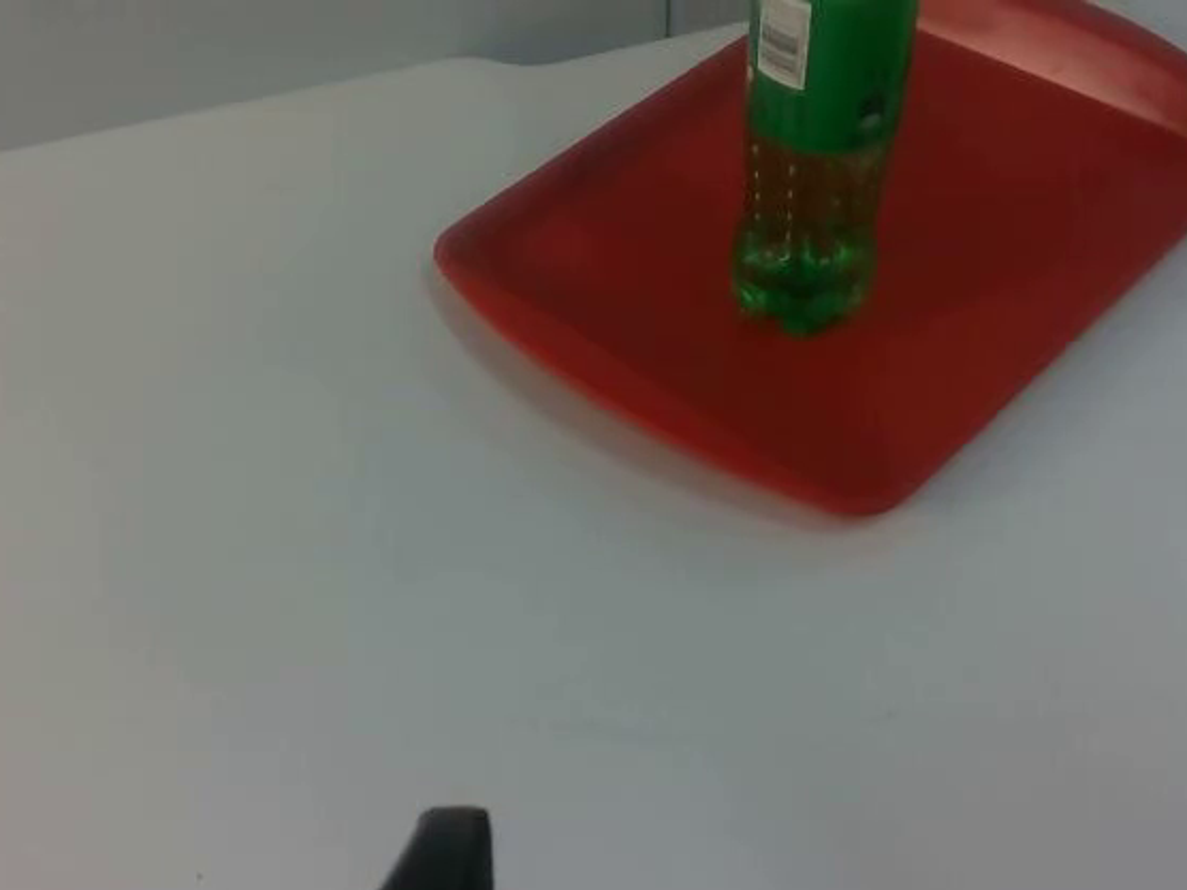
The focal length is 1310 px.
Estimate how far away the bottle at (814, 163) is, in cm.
52.2
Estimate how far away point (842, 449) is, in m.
0.534
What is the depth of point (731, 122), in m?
0.692
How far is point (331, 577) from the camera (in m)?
0.508
